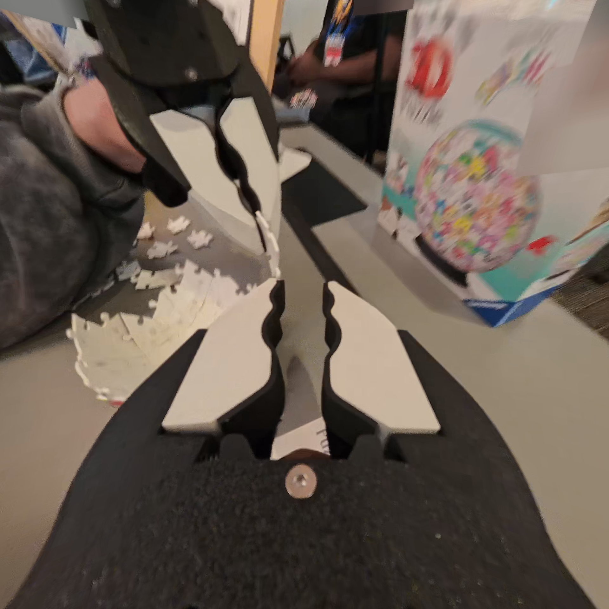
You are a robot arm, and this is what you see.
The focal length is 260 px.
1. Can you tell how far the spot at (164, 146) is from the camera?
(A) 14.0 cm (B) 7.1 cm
(A)
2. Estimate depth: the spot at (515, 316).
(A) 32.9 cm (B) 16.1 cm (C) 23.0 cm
(C)
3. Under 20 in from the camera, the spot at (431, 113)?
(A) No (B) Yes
(B)
